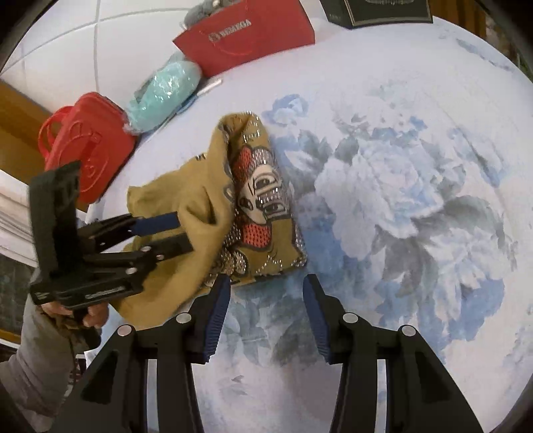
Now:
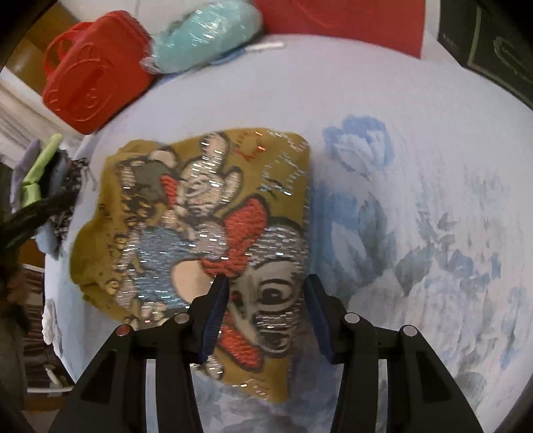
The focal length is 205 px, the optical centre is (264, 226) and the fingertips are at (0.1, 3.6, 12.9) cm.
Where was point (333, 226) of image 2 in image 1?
[286, 152]
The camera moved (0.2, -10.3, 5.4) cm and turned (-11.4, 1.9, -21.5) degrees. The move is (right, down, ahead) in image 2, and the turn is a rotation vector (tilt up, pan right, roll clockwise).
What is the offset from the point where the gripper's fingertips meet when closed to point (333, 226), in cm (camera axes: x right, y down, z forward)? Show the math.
Same point in image 1: (286, 152)
Lens distortion: small
With the camera's turn undone = (286, 152) rotated by (11.4, -1.9, 21.5) degrees = (317, 117)
Parallax in y = 117 - 226 = -109 px
Pixels from centre = 117 - 226 = -109 px
Depth = (focal length · move down - pixels from centre · move ahead) / parallax = (205 · (-10.3) - (-109) · 5.4) / (-109) = (-2111.5 - (-588.6)) / (-109) = -1522.9 / (-109) = 14.0 cm
Right of the camera ≈ 4.9 cm
Down from the camera ≈ 0.0 cm
From the fingertips = (right, down, depth) - fingertips = (4.9, 0.0, 14.0) - (0.1, 3.6, 12.9) = (4.8, -3.6, 1.1) cm
If I closed now, would that point be between the fingertips? no
